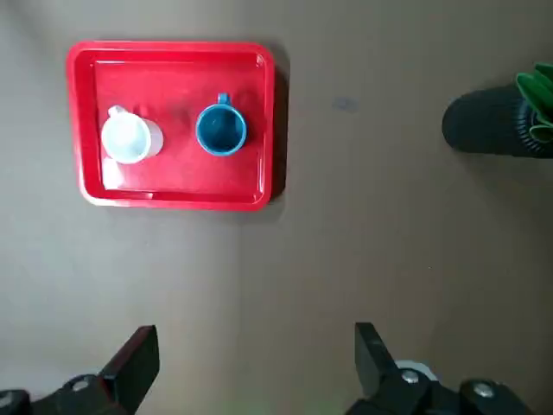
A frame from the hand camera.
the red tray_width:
0.35 m
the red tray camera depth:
0.59 m
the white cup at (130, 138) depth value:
0.55 m
